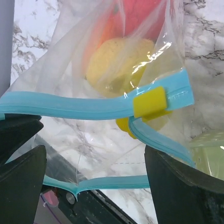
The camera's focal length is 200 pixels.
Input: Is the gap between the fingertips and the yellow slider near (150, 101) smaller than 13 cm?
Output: yes
